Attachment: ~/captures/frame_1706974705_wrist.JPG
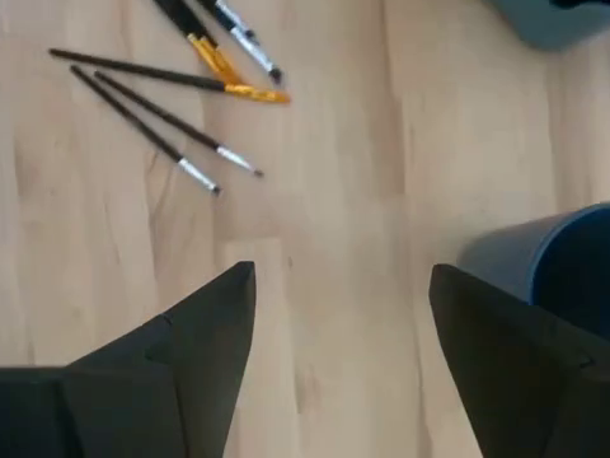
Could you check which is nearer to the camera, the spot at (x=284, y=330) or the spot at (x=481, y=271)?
The spot at (x=481, y=271) is nearer.

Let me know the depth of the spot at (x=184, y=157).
Roughly 29.5cm.

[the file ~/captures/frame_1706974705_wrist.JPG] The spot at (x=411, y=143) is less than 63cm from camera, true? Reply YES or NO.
YES

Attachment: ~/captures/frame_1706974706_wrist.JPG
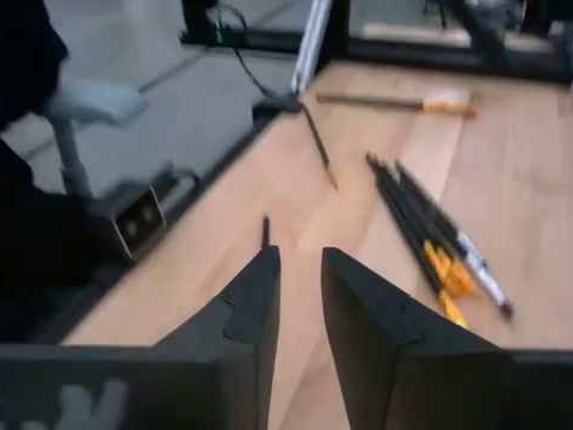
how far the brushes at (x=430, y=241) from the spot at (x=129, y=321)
Roughly 22.0cm.

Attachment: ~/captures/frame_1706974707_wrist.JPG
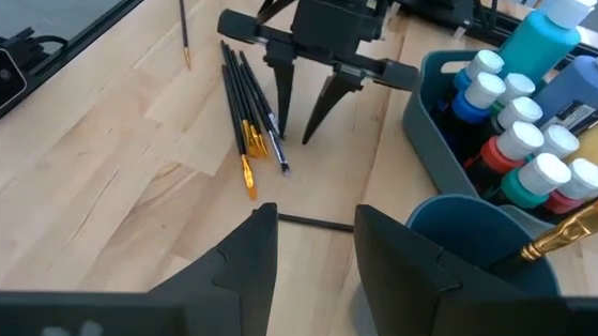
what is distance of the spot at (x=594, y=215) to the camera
Looks like 16.5cm.

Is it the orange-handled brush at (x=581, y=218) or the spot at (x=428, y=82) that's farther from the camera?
The spot at (x=428, y=82) sits farther back.

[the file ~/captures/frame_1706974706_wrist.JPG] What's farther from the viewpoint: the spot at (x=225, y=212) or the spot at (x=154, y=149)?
I think the spot at (x=154, y=149).

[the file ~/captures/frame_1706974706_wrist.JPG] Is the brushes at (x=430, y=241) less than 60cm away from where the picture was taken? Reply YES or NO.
YES

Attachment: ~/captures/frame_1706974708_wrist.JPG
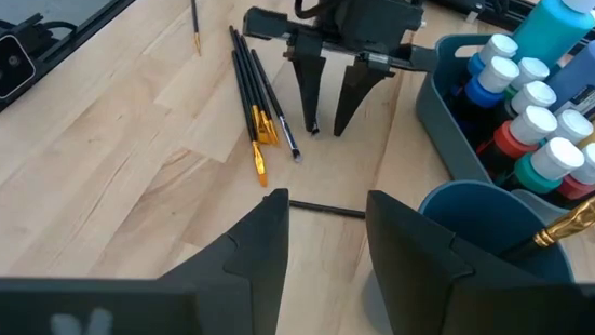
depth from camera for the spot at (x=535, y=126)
About 26.9cm from the camera.

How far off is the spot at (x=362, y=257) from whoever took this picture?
The depth is 29.0cm.

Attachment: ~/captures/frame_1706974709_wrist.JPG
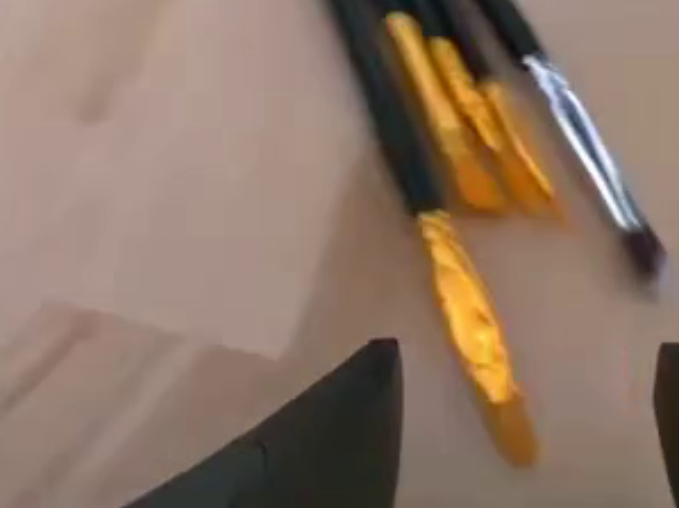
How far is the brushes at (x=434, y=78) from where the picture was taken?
Around 14.0cm.

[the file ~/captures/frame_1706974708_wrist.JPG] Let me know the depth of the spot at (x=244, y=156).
I'd say 32.2cm.

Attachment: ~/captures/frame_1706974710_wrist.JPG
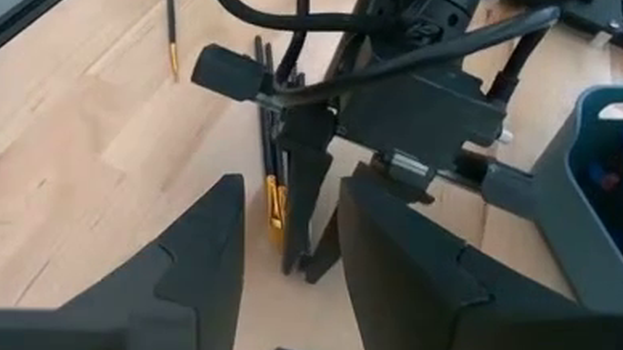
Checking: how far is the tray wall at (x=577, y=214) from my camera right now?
Roughly 32.0cm from the viewpoint.

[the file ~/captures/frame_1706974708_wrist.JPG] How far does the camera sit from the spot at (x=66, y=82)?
Its depth is about 32.9cm.

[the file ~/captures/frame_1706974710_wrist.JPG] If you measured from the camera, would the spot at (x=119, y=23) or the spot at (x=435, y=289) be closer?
The spot at (x=435, y=289) is closer.

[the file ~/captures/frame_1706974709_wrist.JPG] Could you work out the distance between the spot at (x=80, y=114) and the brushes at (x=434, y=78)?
Roughly 6.5cm in a straight line.

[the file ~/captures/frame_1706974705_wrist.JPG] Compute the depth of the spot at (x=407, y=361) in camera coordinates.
Close to 29.3cm.

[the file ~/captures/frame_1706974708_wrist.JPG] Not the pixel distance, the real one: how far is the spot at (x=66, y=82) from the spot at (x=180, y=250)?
About 20.4cm, straight-line.

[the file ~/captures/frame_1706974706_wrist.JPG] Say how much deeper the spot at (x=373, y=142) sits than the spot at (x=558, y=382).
37.1cm farther.

